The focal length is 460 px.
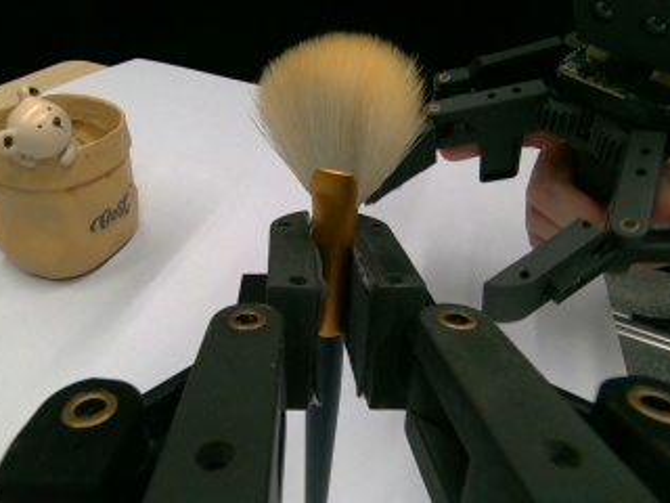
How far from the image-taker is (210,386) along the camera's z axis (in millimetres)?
59

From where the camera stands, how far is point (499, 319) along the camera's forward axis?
15.5 centimetres

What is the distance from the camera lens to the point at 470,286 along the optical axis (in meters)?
0.303

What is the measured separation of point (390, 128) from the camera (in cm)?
9.3

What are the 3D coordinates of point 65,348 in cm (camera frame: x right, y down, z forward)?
(-13.4, 4.9, 21.5)

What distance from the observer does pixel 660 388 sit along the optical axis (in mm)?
63

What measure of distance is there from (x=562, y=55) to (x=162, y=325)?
0.233 metres

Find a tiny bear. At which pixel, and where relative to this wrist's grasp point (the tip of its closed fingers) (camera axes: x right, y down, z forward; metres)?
(42, 130), offset (-0.129, -0.061, 0.075)

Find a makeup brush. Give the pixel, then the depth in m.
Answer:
(336, 158), 0.095 m

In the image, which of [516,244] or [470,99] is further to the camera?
[516,244]

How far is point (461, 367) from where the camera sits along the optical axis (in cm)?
6.5

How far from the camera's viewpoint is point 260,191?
348mm

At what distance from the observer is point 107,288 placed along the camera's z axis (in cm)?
24.9

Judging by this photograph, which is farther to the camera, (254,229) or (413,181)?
(413,181)

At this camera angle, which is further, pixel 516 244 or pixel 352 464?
pixel 516 244

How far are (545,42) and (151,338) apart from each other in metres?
0.238

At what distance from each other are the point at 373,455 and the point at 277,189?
0.701 feet

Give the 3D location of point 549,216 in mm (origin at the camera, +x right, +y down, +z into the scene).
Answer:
(103, -17, 230)

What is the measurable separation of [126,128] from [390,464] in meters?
0.220
